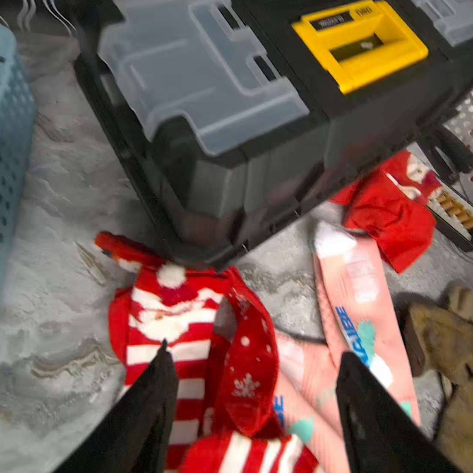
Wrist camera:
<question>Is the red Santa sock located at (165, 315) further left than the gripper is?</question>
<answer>Yes.</answer>
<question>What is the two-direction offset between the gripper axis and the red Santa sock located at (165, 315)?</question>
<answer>Left by 7.9 cm; down by 9.8 cm.</answer>
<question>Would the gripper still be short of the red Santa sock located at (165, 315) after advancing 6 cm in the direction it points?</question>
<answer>Yes.</answer>
